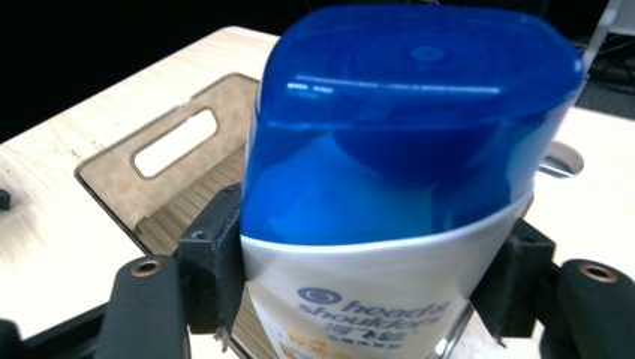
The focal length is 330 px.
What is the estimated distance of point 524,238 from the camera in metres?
0.069

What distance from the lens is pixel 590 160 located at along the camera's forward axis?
0.273 metres

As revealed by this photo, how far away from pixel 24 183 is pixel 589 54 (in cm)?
168.2

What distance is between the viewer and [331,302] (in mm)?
72

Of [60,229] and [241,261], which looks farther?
[60,229]

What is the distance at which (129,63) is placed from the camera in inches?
29.62

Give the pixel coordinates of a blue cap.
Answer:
[405, 150]

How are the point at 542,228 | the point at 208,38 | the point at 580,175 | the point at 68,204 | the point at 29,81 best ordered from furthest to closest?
the point at 29,81, the point at 208,38, the point at 68,204, the point at 580,175, the point at 542,228

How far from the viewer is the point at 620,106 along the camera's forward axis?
1.282m

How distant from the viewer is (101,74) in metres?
0.719

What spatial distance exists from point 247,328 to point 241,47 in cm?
44.5

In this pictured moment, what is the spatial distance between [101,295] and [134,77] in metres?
0.375

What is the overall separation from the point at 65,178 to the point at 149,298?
38.6cm

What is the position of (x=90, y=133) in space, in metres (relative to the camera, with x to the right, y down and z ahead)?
(-0.287, -0.058, 0.409)

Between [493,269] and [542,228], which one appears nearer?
[493,269]

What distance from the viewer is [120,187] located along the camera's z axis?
26.3 centimetres

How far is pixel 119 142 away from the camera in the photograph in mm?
252

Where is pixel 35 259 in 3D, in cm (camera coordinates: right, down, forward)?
(-24.6, 7.0, 28.2)
